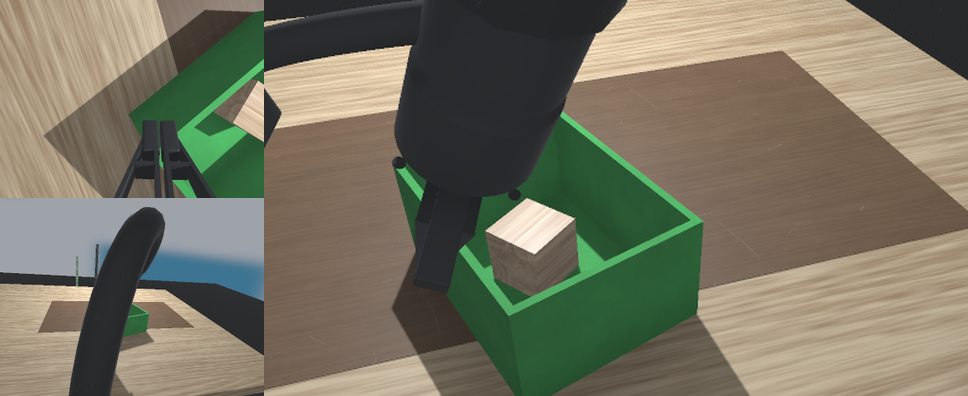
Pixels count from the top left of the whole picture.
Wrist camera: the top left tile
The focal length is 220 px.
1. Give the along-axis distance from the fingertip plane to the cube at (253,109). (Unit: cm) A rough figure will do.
I'd say 9 cm.
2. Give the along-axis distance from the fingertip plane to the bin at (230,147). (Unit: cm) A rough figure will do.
I'd say 10 cm.
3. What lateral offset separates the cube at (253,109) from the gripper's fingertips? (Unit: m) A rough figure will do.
Best guess: 0.10 m to the right.
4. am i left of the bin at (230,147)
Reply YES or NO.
YES
